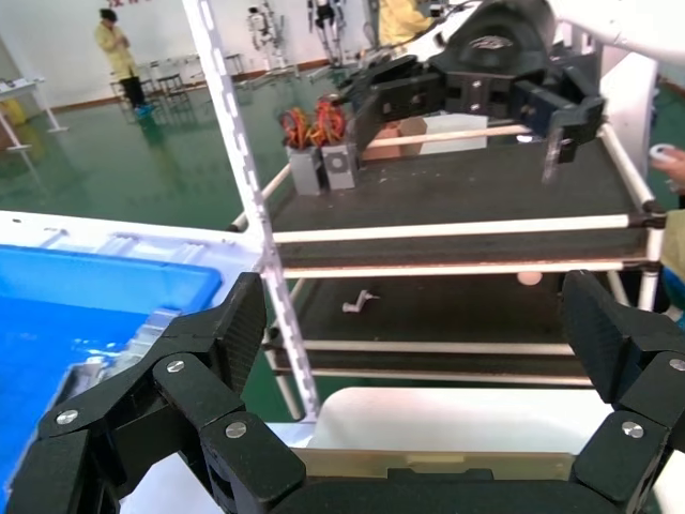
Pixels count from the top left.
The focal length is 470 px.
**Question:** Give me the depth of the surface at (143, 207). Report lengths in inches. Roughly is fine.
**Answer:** 158 in

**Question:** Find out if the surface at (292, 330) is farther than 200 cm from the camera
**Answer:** no

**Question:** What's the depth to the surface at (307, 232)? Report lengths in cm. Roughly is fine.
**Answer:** 127 cm

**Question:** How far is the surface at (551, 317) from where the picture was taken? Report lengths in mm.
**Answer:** 1466 mm

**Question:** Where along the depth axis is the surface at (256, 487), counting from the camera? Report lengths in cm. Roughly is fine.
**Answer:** 8 cm

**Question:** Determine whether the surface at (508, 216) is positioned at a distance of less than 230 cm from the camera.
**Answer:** yes

